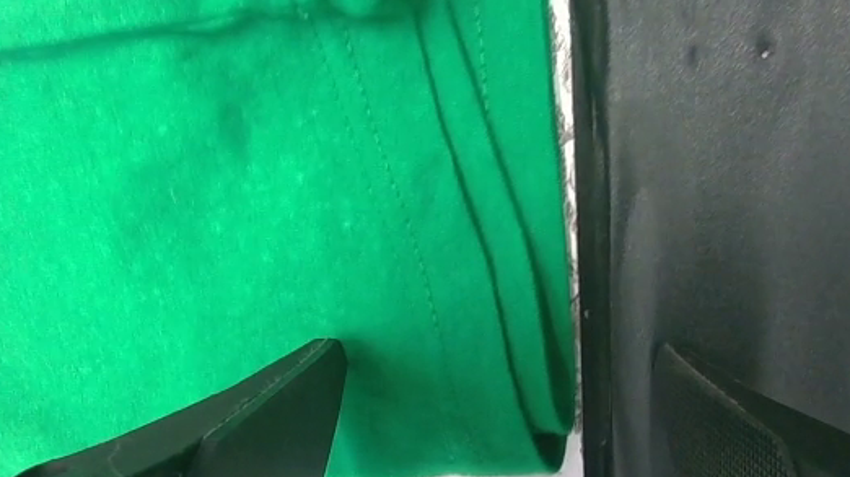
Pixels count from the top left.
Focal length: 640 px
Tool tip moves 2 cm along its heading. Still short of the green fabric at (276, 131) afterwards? Yes
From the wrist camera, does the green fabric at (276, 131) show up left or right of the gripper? Left
